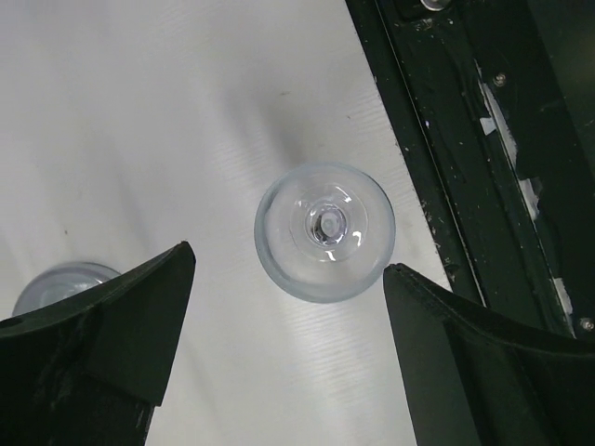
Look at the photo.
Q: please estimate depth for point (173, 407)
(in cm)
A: About 37.5 centimetres.
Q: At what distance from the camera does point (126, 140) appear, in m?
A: Roughly 0.368 metres from the viewpoint.
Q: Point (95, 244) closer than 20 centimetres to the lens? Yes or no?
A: no
